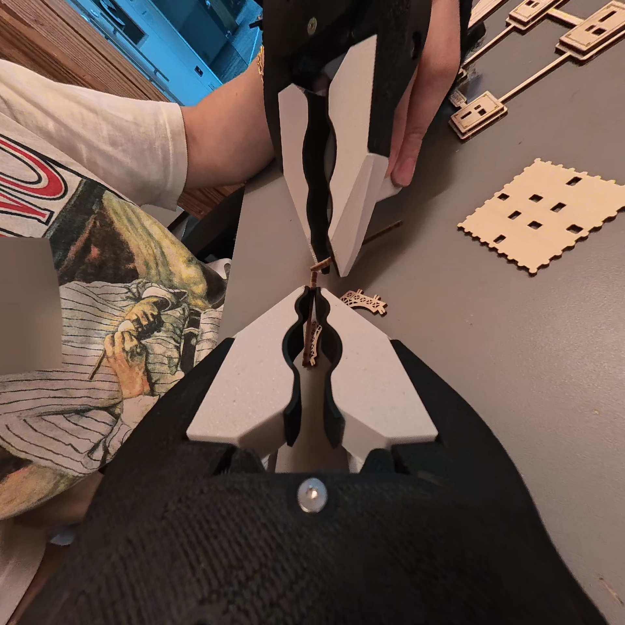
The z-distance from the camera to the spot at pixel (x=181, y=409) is 0.070 m.
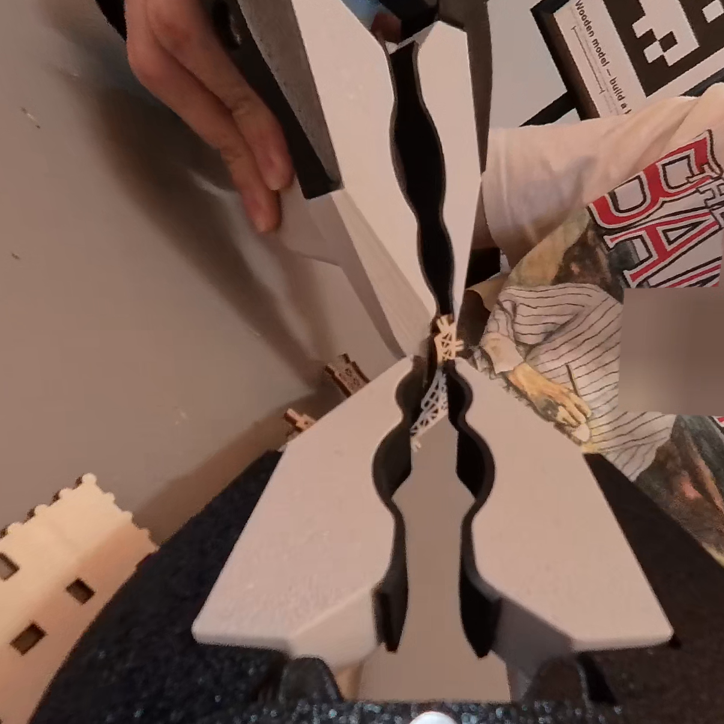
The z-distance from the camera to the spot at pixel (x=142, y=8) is 0.150 m.
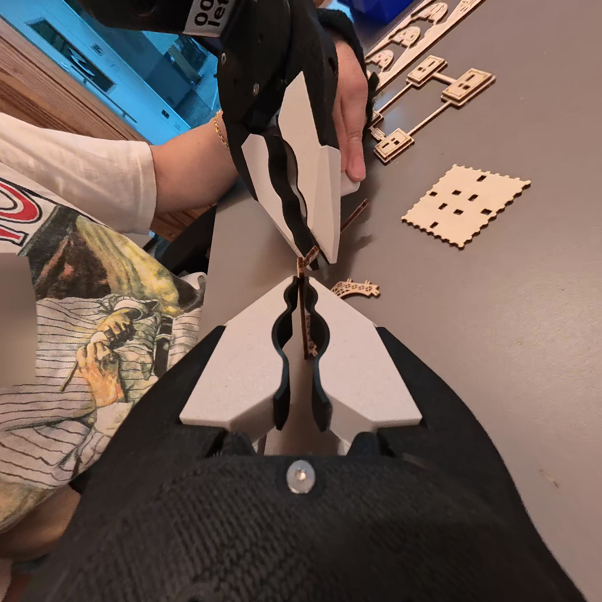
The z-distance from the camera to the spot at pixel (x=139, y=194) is 0.341 m.
